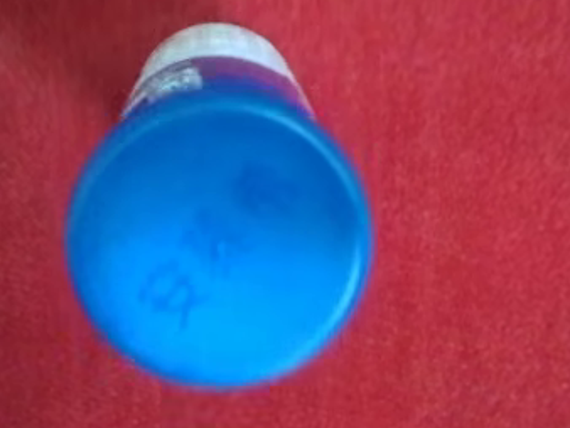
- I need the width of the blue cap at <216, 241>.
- About 4.9cm
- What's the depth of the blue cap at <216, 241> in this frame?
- About 16.6cm
